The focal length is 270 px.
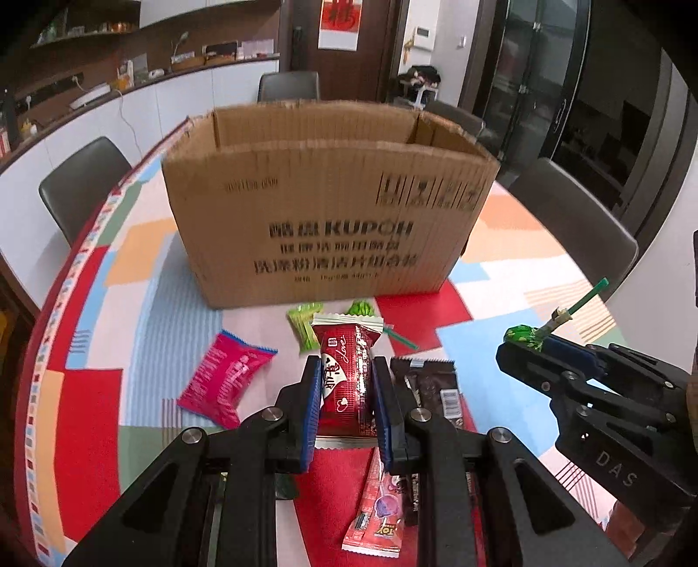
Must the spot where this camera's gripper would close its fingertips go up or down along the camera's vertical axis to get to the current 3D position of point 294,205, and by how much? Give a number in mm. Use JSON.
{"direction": "up", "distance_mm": 92}

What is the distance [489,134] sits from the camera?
1415 millimetres

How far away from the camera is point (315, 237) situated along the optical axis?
18.4cm

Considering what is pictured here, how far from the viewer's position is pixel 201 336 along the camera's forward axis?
215 millimetres

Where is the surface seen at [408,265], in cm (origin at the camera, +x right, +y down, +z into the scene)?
(5.4, -2.7, 22.7)

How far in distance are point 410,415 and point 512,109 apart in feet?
6.13

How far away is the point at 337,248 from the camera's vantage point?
0.20 meters

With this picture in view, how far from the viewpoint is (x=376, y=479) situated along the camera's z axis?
14.8 centimetres

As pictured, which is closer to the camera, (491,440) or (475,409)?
(491,440)

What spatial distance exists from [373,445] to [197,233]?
167 millimetres

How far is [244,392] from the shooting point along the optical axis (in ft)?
0.60

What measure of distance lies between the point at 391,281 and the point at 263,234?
0.12m

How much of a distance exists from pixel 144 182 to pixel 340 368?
565 millimetres

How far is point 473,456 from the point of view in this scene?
62 mm

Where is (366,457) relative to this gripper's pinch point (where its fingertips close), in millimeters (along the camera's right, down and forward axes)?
(15, 80, 36)

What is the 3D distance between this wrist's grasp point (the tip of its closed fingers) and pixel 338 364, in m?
0.02

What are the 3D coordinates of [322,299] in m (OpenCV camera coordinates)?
(-0.021, 0.003, 0.246)

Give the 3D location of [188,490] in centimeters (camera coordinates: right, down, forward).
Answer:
(-3.8, 4.6, 4.3)

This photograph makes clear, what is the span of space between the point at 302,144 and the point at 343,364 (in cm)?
11.6

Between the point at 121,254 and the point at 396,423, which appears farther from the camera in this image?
the point at 121,254

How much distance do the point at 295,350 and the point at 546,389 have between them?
0.18 m

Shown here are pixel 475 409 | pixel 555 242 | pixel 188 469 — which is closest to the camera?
pixel 188 469

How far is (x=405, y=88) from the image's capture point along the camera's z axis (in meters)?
1.68

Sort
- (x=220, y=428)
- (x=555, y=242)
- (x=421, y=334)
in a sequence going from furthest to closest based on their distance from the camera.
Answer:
(x=555, y=242), (x=421, y=334), (x=220, y=428)

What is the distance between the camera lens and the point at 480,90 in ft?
4.20

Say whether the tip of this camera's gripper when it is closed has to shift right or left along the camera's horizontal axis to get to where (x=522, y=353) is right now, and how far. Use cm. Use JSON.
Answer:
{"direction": "right", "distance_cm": 9.3}

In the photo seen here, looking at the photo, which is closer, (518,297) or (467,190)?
(467,190)
